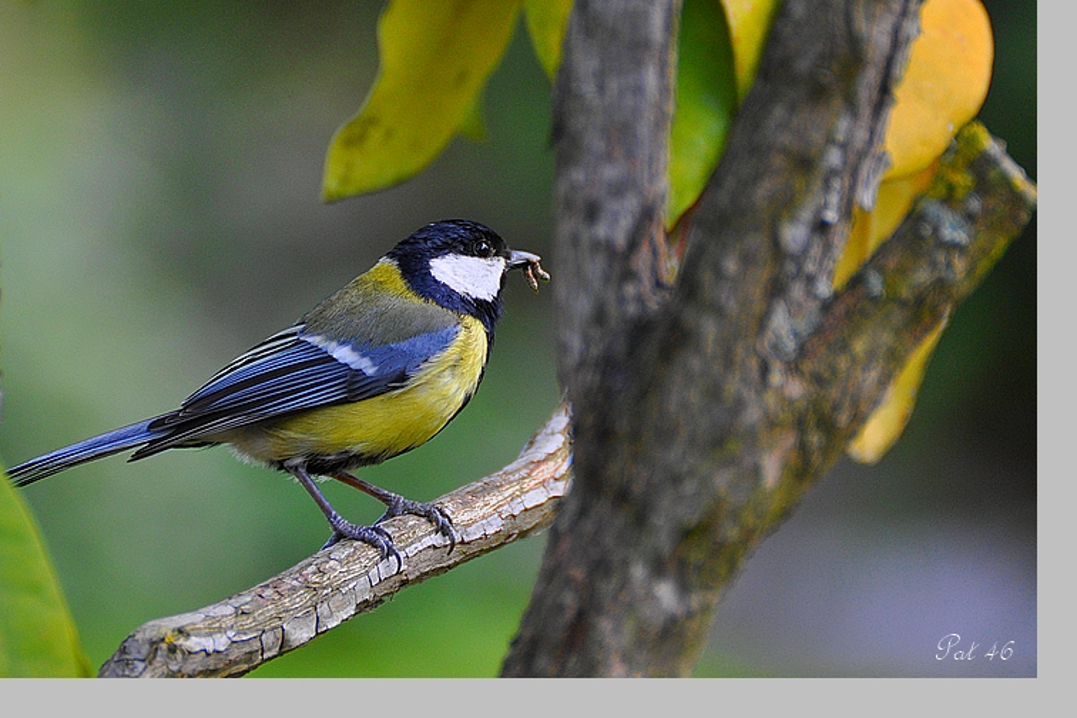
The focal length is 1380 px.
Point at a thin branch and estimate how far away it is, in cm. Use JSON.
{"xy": [351, 573], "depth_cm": 31.3}
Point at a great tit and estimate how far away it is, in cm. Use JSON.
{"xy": [349, 375], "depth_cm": 33.5}
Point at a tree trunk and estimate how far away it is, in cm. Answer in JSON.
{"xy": [731, 309], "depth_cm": 34.5}
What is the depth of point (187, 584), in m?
0.374
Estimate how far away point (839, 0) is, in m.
0.348
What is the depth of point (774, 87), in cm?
35.3
